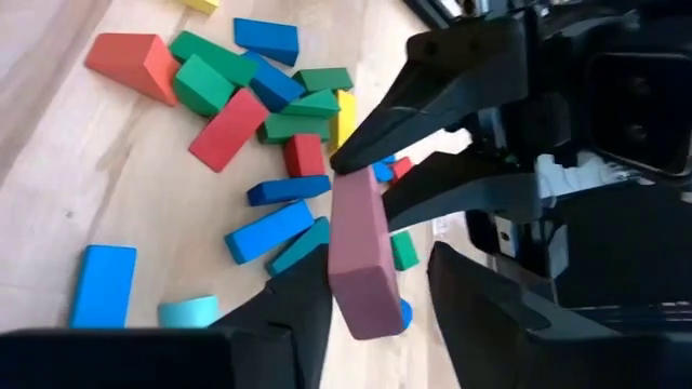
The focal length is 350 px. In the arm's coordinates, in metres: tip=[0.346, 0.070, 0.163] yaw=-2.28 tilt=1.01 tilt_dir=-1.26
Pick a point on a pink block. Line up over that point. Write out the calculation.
Pink block: pixel (361, 260)
Where the gripper would land: (202, 308)
Error right in the picture ≈ -0.018 m, ignoring height (the point only appears right of the landing spot because of the viewpoint)
Error up in the picture ≈ -0.007 m, ignoring height (the point only appears above the landing spot because of the viewpoint)
Picture right, in the arm's axes = (cos(yaw), sin(yaw)) = (cos(-2.28), sin(-2.28)) = (-0.651, -0.759)
Picture up, in the arm's axes = (-sin(yaw), cos(yaw)) = (0.759, -0.651)
Move = error right * picture right + error up * picture up = -0.018 * (-0.651, -0.759) + (-0.007) * (0.759, -0.651) = (0.006, 0.018) m
New position = tip + move = (0.346, 0.070) + (0.006, 0.018) = (0.352, 0.088) m
Length of the move = sqrt(0.006^2 + 0.018^2) = 0.019 m
Lined up already (within 0.02 m)? 0.019 < 0.02, so yes
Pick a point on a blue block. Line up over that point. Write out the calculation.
Blue block: pixel (104, 284)
Where the gripper would land: (202, 308)
Error right in the picture ≈ -0.055 m
Error up in the picture ≈ 0.007 m
Picture right, in the arm's axes = (cos(yaw), sin(yaw)) = (cos(-2.28), sin(-2.28)) = (-0.651, -0.759)
Picture up, in the arm's axes = (-sin(yaw), cos(yaw)) = (0.759, -0.651)
Move = error right * picture right + error up * picture up = -0.055 * (-0.651, -0.759) + 0.007 * (0.759, -0.651) = (0.041, 0.037) m
New position = tip + move = (0.346, 0.070) + (0.041, 0.037) = (0.387, 0.107) m
Length of the move = sqrt(0.041^2 + 0.037^2) = 0.055 m
Lined up already (within 0.02 m)? 0.055 >= 0.02, so no
